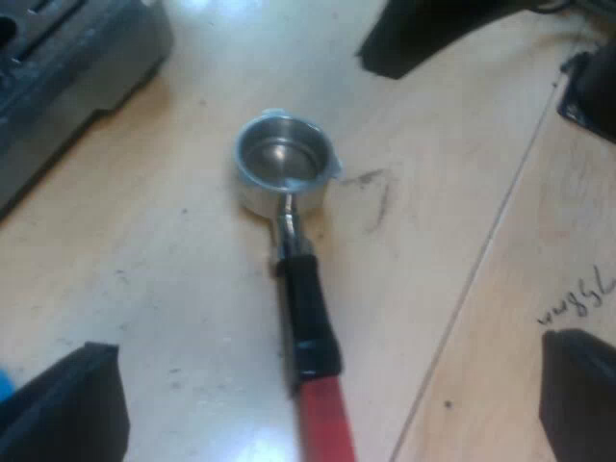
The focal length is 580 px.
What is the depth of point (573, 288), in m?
0.384
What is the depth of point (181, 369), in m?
0.315
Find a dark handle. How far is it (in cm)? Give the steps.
Position in the image: (318, 360)
Edge pixels: (299, 256), (320, 377)
Size in pixels = √((320 − 299)² + (377 − 256)²) = 123 px
Real size ≈ 6.9 cm
Distance from the camera = focal length × real size ÷ size in pixels = 580 × 6.9 ÷ 123 = 32.5 cm
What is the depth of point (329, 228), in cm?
37.0
